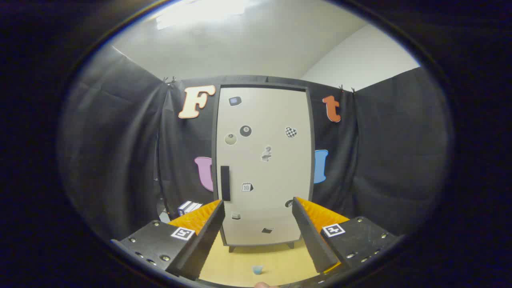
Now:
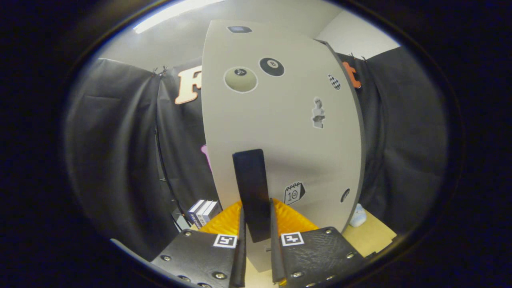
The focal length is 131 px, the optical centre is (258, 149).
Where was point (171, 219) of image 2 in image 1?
[156, 214]
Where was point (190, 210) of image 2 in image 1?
[179, 207]
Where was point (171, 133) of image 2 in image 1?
[170, 141]
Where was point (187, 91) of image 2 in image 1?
[190, 108]
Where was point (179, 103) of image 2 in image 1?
[181, 117]
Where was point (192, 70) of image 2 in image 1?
[197, 88]
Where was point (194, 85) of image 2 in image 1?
[197, 103]
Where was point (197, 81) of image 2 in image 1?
[200, 100]
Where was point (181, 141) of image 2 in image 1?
[178, 150]
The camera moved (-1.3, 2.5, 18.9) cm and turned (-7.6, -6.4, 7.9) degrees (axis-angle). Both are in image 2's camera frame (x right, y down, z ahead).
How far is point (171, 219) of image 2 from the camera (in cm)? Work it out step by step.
Same point in image 1: (156, 214)
Lens distortion: too large to triangulate
Depth ≈ 71.8 cm
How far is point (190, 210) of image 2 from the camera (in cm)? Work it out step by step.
Same point in image 1: (179, 207)
Lens distortion: too large to triangulate
Depth ≈ 50.6 cm
